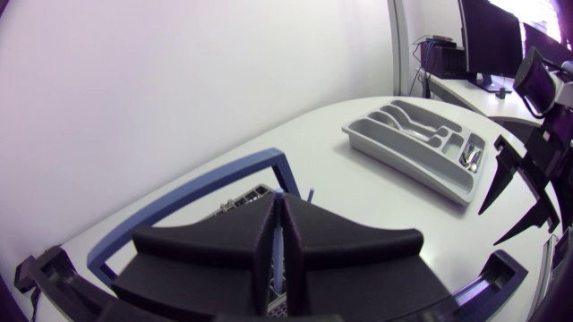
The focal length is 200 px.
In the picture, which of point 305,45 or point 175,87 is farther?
point 305,45

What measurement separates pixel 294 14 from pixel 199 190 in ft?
2.241

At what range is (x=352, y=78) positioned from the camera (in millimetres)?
882

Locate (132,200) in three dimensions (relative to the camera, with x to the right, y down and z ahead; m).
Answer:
(-0.441, 0.167, 0.487)

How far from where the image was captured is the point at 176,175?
0.557m

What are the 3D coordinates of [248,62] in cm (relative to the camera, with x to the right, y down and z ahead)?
(-9.0, -25.5, 57.6)

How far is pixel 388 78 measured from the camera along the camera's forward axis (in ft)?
3.549

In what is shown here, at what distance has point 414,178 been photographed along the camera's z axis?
356mm

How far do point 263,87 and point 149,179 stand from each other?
459mm

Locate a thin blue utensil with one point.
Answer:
[279, 260]

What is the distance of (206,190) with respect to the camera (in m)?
0.140

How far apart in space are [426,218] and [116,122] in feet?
2.376

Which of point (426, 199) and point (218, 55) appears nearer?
point (426, 199)

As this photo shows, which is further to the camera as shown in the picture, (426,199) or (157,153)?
(157,153)

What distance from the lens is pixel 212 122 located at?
1.897ft

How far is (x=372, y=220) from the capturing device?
1.022ft

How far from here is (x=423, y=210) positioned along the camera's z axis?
0.291 m

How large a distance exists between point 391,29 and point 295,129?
583mm
